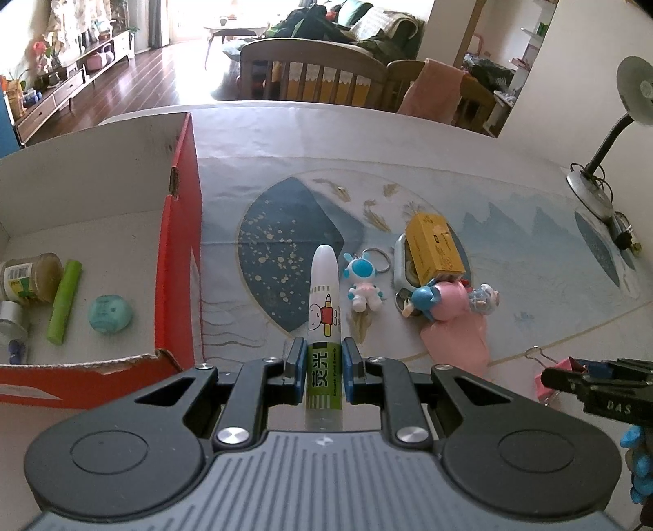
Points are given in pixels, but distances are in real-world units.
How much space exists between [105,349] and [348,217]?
0.271 metres

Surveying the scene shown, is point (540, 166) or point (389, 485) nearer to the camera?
point (389, 485)

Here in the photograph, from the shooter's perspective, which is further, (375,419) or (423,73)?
(423,73)

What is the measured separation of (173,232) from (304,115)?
393 mm

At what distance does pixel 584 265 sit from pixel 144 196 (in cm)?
63.8

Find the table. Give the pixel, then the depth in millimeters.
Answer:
[408,135], 481 millimeters

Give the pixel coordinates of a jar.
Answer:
(30, 279)

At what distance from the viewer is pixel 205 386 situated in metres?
0.082

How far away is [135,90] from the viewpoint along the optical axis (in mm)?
2155

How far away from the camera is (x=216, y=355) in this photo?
218mm

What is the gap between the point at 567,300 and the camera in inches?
12.74

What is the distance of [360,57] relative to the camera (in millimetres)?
755

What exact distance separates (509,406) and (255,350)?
19.3 centimetres

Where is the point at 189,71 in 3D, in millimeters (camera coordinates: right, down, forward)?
(-1435, -2140, 2498)

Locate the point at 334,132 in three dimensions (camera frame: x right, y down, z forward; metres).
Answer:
(0.014, -0.218, 0.440)

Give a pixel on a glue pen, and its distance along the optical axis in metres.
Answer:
[324,310], 0.164 metres

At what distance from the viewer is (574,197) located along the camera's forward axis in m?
0.539

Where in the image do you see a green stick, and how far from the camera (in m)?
(64, 301), 0.196 m

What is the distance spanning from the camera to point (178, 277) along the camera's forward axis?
15.7cm

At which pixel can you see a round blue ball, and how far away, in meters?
[109, 313], 0.195 meters

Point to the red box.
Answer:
(179,244)

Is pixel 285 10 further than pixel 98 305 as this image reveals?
Yes

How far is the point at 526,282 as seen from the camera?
32.4cm
